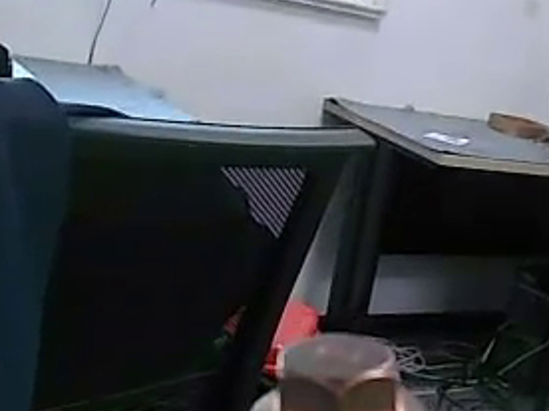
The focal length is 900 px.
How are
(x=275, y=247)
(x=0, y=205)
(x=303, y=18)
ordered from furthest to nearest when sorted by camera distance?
1. (x=303, y=18)
2. (x=275, y=247)
3. (x=0, y=205)

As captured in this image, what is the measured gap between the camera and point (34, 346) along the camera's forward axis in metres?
0.684

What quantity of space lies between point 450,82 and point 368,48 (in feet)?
0.980

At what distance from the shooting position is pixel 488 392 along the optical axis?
2.419 m

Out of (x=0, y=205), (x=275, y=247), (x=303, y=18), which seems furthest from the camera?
(x=303, y=18)

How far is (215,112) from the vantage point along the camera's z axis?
255.1 cm

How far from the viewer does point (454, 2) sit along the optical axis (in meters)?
2.747

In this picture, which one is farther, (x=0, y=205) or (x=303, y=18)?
(x=303, y=18)

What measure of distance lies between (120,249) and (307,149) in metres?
0.182

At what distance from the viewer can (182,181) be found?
732mm

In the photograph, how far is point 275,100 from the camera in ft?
8.553

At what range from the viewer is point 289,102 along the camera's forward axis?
2623 mm

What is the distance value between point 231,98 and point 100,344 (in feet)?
5.990

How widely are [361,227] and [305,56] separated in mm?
523

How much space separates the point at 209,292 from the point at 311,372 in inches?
28.54

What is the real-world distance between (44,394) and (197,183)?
0.733ft

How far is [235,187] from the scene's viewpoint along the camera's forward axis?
77.0cm

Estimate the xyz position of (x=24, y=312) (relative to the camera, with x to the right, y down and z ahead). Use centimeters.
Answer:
(-17.8, 7.8, 66.8)

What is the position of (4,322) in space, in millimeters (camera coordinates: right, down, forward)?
(-190, 84, 661)

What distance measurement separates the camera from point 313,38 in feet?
8.566

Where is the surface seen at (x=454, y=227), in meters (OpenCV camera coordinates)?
(0.535, 0.062, 2.649)
